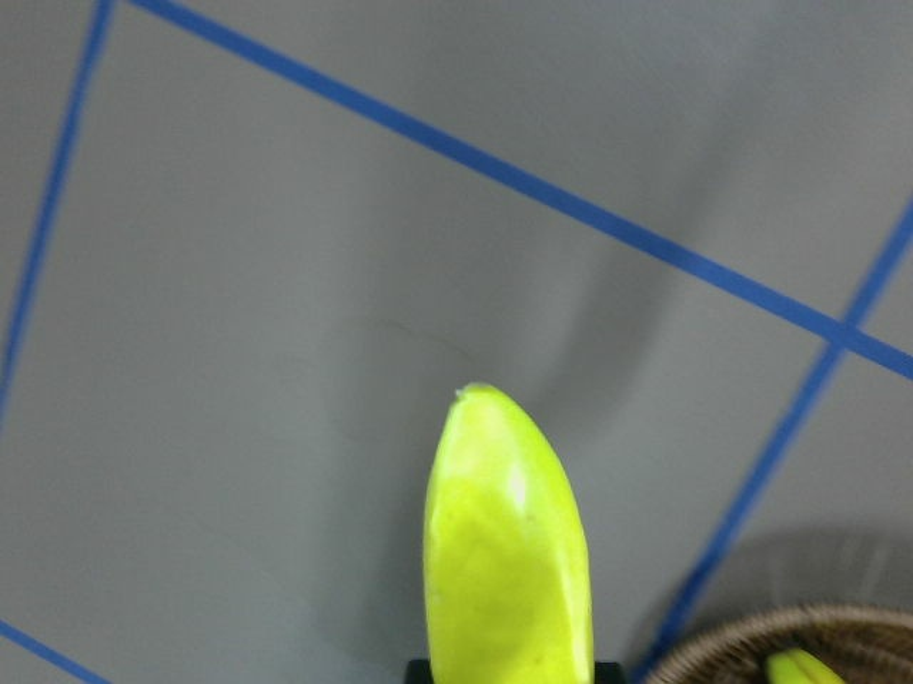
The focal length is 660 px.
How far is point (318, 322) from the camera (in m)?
0.36
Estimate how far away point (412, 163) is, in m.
0.33
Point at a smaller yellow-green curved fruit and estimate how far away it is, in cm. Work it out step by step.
Position in the image: (508, 609)
Endpoints: (426, 538), (582, 532)
Apparent span = sqrt((582 - 426)**2 + (538 - 532)**2) = 156 px
Real span ~ 3.6 cm
Distance from the camera = focal length * real span / apparent span = 660 * 3.6 / 156 = 15.2 cm
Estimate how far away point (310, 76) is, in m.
0.33
